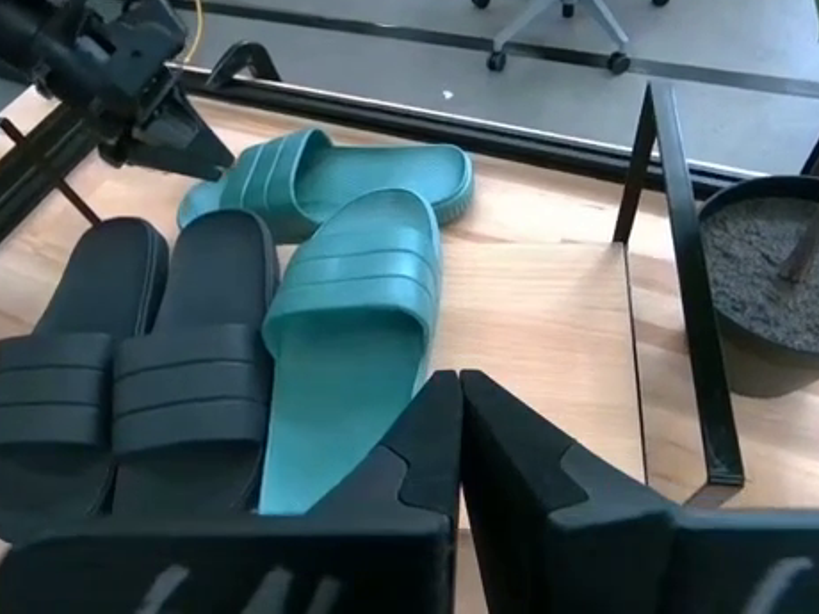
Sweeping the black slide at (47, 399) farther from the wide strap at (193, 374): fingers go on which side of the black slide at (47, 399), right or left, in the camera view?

Right.

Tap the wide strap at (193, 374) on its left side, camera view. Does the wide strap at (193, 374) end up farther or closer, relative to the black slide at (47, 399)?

Farther.

